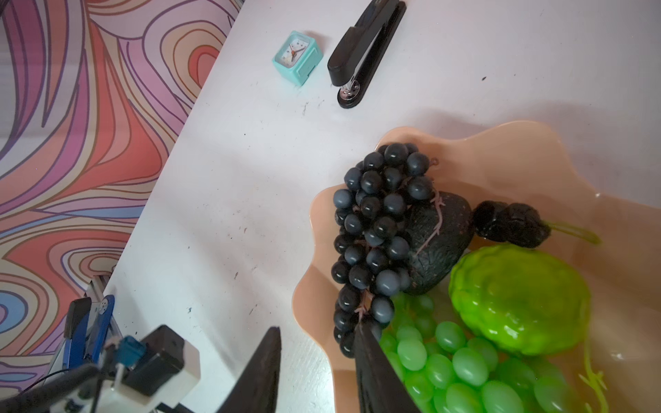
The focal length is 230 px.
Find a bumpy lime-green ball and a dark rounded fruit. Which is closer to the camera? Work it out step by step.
Bumpy lime-green ball: pixel (520, 296), depth ≈ 13.6 cm
Dark rounded fruit: pixel (370, 181), depth ≈ 18.5 cm
Comparison: 13.6 < 18.5
Answer: bumpy lime-green ball
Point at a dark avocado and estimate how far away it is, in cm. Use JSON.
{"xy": [430, 265], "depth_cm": 18.6}
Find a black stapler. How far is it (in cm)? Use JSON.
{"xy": [354, 61], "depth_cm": 28.0}
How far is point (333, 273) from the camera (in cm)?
20.3
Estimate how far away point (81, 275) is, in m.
0.53
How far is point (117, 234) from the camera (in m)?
0.55
